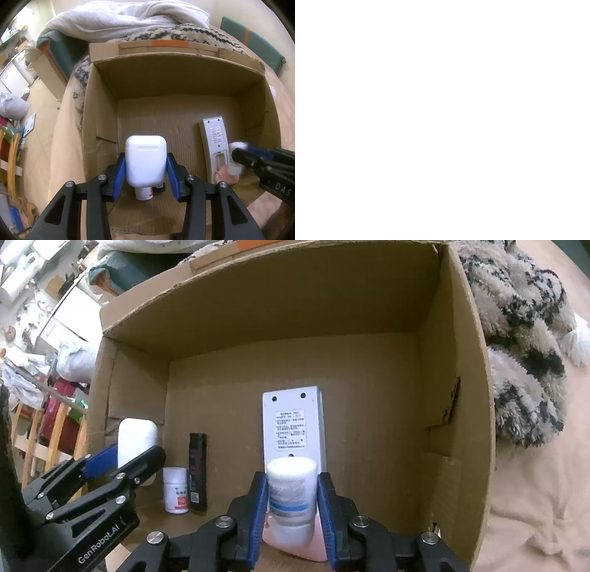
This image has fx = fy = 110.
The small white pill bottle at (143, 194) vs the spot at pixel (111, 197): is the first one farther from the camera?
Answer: Yes.
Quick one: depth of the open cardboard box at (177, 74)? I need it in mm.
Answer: From the lens, the open cardboard box at (177, 74) is about 141mm away.
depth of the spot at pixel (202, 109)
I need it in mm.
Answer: From the viewpoint of this photo, the spot at pixel (202, 109) is 198mm away.
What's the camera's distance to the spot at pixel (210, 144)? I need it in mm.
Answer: From the lens, the spot at pixel (210, 144) is about 164mm away.
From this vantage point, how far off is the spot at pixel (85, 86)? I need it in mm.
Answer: Along the camera's viewing axis, the spot at pixel (85, 86) is 188mm out.
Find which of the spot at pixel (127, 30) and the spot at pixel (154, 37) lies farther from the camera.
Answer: In terms of distance to the camera, between the spot at pixel (127, 30) and the spot at pixel (154, 37) the larger belongs to the spot at pixel (127, 30).
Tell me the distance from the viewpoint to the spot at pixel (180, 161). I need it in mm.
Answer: From the lens, the spot at pixel (180, 161) is about 179mm away.
